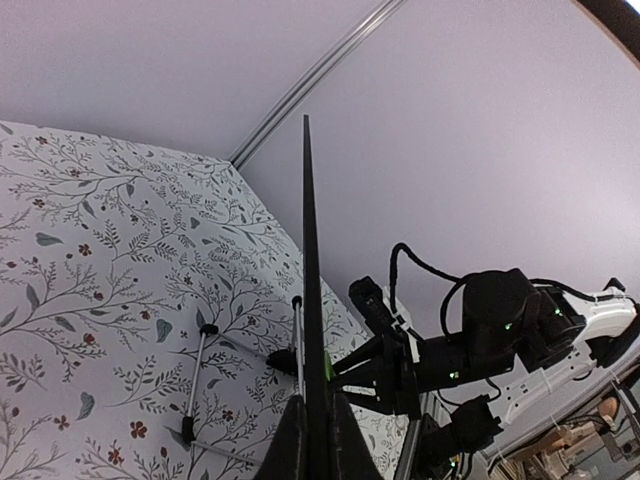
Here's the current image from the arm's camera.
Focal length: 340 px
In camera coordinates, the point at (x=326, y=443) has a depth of 72 millimetres.
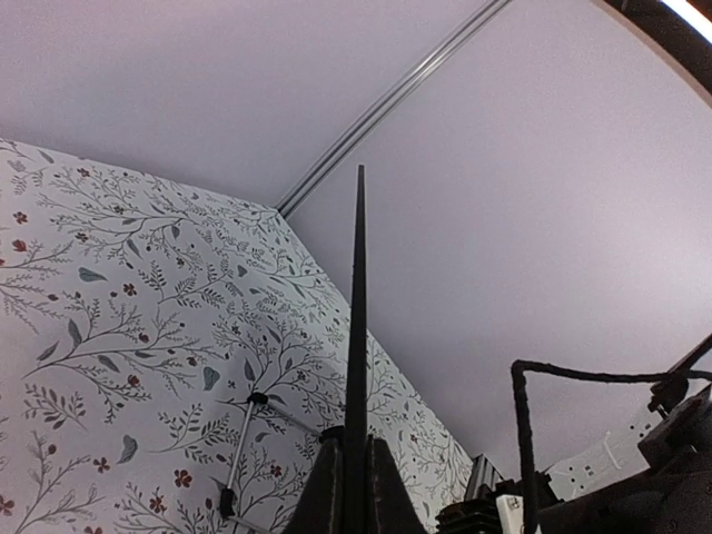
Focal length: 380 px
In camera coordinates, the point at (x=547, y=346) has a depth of 673 millimetres.
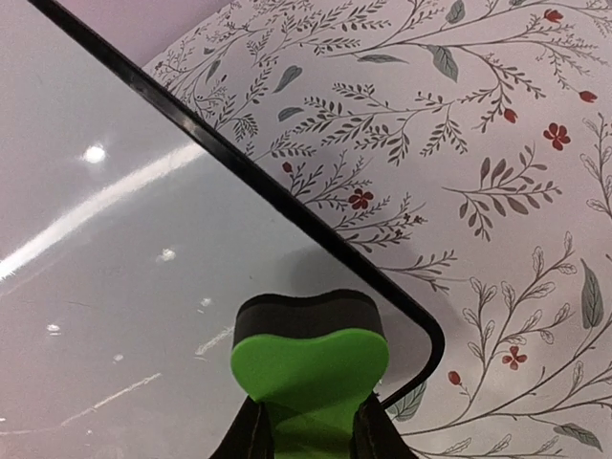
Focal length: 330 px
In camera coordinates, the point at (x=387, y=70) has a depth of 210 millimetres.
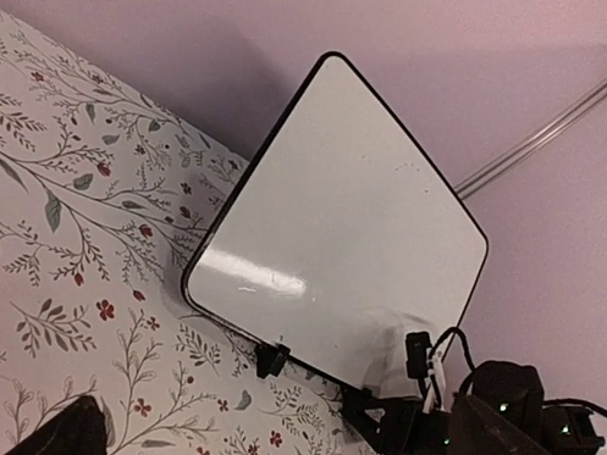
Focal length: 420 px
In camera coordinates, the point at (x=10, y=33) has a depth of 336 millimetres.
